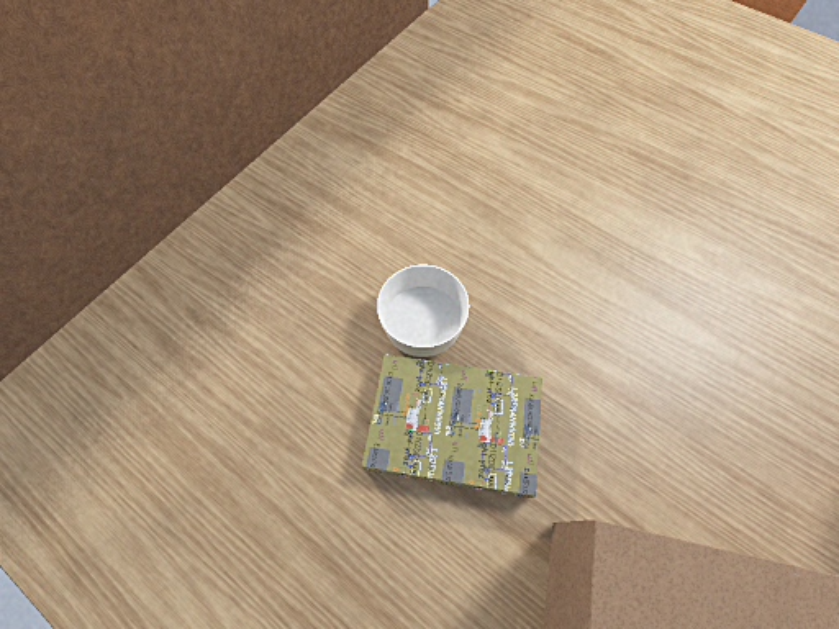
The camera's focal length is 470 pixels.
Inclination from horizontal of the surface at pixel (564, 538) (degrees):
90
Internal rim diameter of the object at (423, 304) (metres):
0.086
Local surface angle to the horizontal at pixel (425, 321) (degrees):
0
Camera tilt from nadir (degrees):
25
